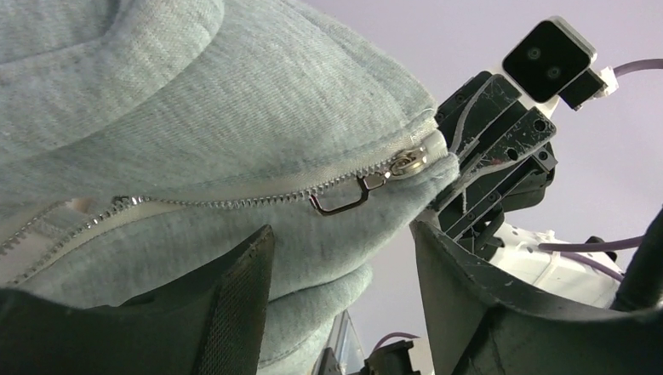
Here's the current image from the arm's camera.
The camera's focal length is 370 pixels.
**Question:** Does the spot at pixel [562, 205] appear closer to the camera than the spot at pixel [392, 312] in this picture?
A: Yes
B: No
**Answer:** A

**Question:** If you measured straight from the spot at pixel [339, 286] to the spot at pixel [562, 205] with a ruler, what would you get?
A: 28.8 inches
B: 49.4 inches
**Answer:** A

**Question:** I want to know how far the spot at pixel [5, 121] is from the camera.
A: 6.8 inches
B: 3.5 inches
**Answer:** B

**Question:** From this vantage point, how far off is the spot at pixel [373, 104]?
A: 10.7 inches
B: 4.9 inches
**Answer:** B

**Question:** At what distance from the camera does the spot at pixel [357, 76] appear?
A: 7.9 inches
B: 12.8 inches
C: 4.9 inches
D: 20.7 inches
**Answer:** C

